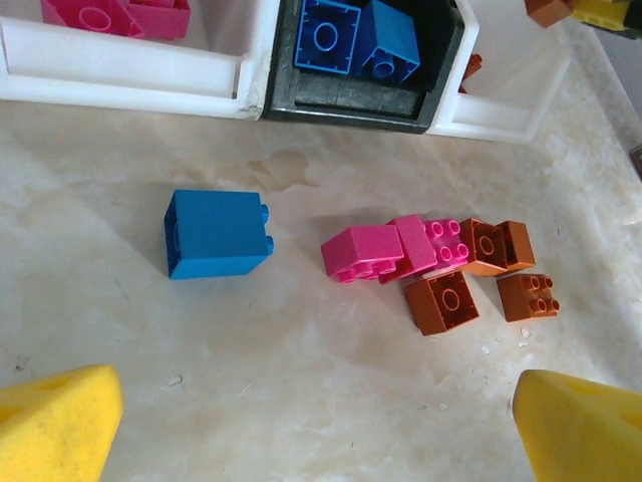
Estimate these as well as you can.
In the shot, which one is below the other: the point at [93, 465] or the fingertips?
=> the point at [93, 465]
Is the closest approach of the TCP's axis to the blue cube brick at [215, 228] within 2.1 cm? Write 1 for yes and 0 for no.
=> 0
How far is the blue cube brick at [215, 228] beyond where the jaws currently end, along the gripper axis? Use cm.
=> roughly 8.5 cm
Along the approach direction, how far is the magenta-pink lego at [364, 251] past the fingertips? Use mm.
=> roughly 111 mm
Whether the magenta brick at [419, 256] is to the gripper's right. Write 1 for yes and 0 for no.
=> 1
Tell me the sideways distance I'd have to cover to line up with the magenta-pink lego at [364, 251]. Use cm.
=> right by 2.4 cm
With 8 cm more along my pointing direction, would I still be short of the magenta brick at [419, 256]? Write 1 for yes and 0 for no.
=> 1
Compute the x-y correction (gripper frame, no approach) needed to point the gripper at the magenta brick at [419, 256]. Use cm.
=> right by 5.7 cm / down by 3.0 cm
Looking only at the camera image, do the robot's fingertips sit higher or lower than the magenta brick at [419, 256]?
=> lower
